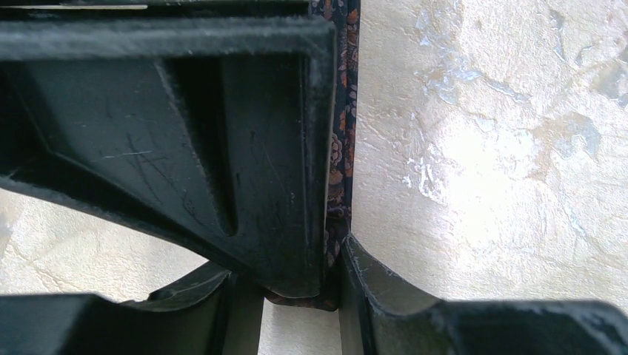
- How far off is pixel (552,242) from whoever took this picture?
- 147 millimetres
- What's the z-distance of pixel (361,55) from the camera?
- 164 millimetres
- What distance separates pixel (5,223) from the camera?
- 174 millimetres
